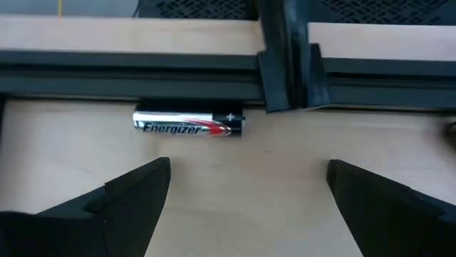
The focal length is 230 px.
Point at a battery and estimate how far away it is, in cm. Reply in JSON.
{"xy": [221, 122], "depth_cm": 10.4}
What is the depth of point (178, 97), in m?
0.100
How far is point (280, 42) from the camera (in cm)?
9.7
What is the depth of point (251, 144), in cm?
11.3
